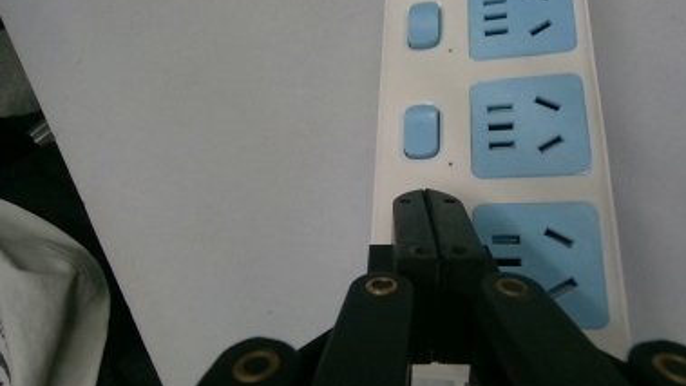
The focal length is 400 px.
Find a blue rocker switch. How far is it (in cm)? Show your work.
Location: (422, 115)
Edges: (404, 132), (438, 132)
Apparent size = 438 − 404 = 34 px
Real size ≈ 1.1 cm
Depth = focal length × real size ÷ apparent size = 400 × 1.1 ÷ 34 = 12.9 cm
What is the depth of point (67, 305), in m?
0.273
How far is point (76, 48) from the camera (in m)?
0.234
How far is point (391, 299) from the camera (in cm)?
6.6
